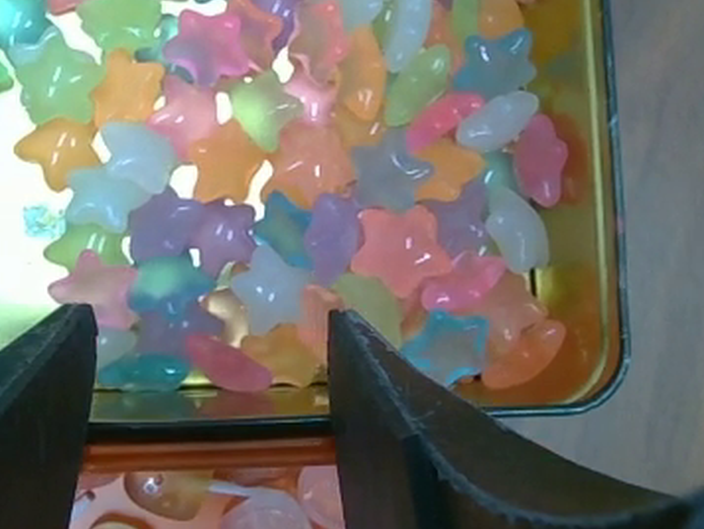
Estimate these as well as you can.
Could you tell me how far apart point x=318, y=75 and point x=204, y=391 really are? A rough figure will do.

roughly 3 inches

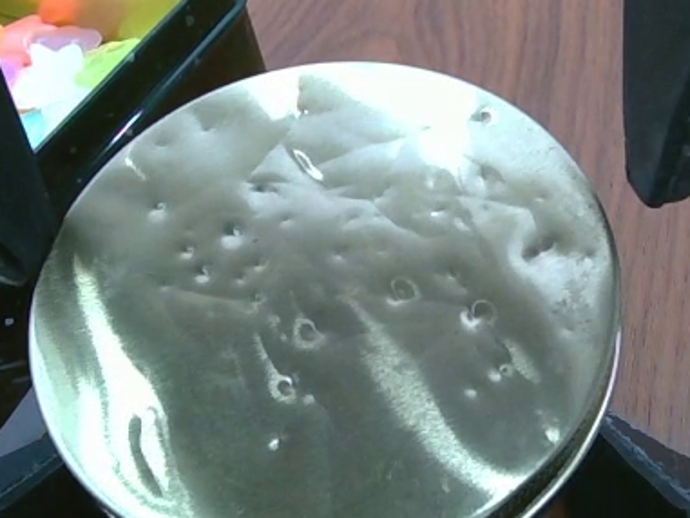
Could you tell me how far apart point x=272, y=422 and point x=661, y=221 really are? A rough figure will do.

roughly 5 inches

